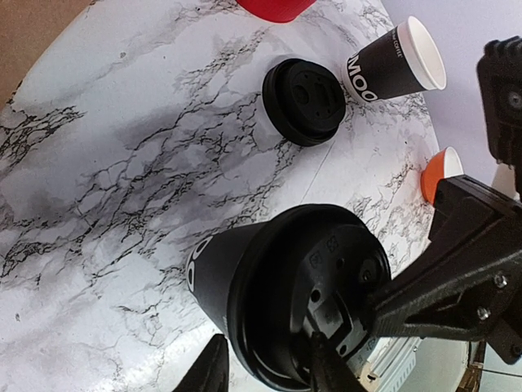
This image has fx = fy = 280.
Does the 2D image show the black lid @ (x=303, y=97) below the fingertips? no
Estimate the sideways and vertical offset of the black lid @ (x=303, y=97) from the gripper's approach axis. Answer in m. right by 0.032 meters, up by 0.075 meters
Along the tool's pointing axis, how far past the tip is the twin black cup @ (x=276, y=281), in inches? 0.4 inches
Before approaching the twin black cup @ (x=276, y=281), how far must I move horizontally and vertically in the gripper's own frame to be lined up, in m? right by 0.003 meters, up by 0.023 meters
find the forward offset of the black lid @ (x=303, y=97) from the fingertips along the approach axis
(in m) 0.183 meters
